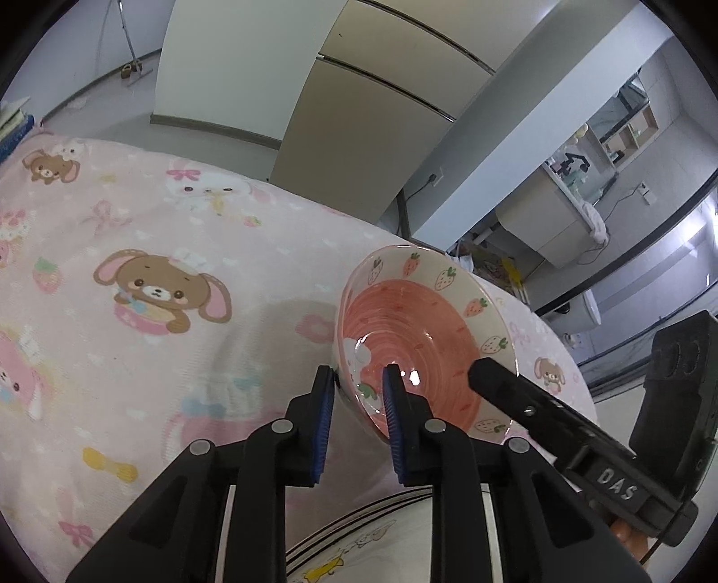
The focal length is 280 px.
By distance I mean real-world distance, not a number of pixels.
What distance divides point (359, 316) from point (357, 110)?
2.879 ft

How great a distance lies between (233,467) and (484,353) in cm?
15.5

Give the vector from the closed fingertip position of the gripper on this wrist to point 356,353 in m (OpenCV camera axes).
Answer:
(-0.001, -0.005, 0.030)

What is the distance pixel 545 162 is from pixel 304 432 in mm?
1480

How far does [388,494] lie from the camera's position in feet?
0.455

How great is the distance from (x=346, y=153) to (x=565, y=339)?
2.419 meters

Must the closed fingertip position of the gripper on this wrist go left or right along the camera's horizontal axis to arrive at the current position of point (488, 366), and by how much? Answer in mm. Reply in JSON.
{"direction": "right", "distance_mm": 66}

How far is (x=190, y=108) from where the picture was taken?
1059mm

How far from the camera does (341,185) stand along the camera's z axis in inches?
41.36

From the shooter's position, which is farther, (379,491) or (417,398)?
(379,491)

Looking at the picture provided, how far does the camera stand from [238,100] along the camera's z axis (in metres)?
1.082

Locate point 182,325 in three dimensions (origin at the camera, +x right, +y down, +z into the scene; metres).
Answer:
(-0.098, 0.013, 0.131)

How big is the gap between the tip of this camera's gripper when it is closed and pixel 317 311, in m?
0.060

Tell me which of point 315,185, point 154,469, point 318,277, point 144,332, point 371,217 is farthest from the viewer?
point 371,217

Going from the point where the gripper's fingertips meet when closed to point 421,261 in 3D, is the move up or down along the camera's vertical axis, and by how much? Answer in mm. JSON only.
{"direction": "up", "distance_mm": 61}

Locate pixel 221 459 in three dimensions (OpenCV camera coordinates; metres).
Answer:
(-0.043, 0.049, 0.068)

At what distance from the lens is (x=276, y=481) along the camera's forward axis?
60 millimetres

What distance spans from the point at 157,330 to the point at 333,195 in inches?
42.43

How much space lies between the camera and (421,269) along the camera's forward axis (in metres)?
0.171

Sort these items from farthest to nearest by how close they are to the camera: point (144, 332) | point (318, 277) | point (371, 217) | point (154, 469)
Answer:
point (371, 217)
point (318, 277)
point (144, 332)
point (154, 469)

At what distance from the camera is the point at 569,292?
156.4 centimetres

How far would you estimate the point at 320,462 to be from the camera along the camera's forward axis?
0.240 ft

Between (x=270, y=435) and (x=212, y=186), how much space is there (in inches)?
7.49

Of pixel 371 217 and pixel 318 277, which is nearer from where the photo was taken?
pixel 318 277

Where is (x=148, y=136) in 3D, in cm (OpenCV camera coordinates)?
(-117.5, -93.2, 98.7)

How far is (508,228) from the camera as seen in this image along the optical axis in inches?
50.97

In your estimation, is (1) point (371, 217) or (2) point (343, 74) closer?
(2) point (343, 74)
